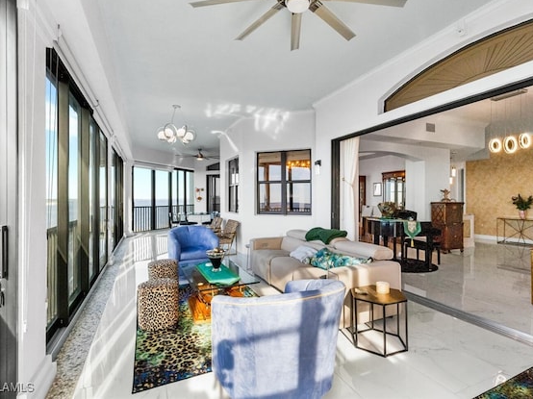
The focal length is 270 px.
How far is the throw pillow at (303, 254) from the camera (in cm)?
394.7
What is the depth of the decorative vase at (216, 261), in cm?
353.3
